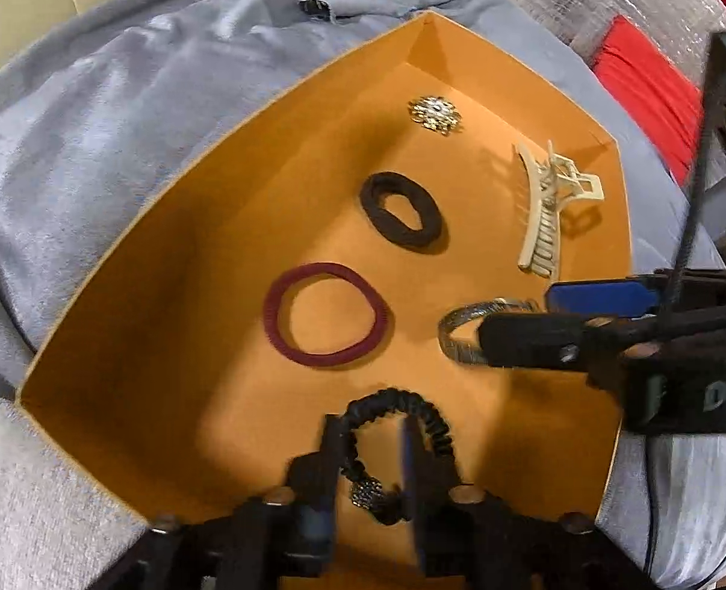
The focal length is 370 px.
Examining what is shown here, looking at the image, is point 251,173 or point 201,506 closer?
point 201,506

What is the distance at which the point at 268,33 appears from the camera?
10.85 inches

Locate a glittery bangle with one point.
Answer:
[463, 327]

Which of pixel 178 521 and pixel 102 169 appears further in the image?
pixel 102 169

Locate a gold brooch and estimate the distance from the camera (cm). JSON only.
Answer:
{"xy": [434, 113], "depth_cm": 24.2}

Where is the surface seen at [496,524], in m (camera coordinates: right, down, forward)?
(0.027, 0.045, 0.061)

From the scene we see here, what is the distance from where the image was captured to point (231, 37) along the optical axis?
257mm

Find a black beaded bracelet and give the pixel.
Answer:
(403,404)

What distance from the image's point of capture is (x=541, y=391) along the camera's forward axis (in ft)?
0.570

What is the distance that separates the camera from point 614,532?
0.561 feet

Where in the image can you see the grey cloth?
(67, 127)

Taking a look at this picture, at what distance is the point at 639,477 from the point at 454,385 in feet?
0.580

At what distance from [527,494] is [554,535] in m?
0.097

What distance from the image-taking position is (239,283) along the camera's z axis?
16.0cm

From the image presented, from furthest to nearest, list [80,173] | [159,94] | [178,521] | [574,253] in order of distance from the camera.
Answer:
[574,253]
[159,94]
[80,173]
[178,521]

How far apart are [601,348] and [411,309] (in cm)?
9.9

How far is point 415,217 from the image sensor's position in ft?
0.668

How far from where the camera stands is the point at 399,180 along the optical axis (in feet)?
0.666

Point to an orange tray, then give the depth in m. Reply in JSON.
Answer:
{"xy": [174, 254], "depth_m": 0.134}

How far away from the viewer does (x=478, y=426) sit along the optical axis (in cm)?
16.4

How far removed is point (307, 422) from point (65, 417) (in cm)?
9.5

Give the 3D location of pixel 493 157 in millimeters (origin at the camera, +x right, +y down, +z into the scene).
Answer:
(98, -106, 255)

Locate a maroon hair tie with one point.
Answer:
[325,315]
